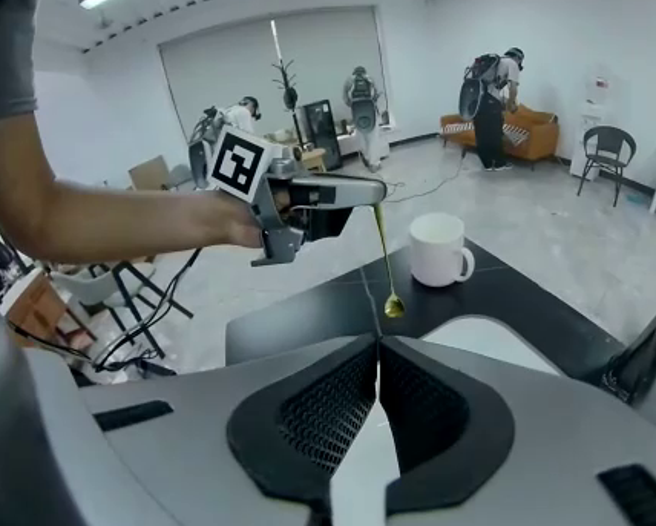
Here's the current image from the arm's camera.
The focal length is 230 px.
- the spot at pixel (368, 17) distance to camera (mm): 2480
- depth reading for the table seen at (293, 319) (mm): 379
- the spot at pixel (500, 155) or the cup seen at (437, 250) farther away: spot at pixel (500, 155)
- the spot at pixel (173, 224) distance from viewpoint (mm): 268
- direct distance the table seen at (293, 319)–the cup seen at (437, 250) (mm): 245
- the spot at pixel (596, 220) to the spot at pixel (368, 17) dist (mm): 4283
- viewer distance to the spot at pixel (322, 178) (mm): 248
